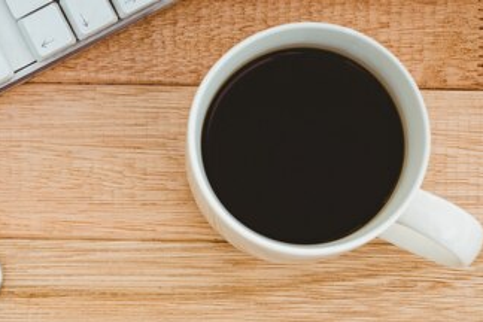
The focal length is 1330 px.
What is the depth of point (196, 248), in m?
0.555
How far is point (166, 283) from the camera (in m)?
0.553
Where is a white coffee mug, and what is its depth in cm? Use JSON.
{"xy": [407, 197], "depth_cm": 46.9}
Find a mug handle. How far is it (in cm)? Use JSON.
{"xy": [437, 231], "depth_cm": 47.4}
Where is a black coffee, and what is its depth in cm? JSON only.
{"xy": [303, 146], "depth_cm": 50.7}
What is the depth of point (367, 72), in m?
0.489
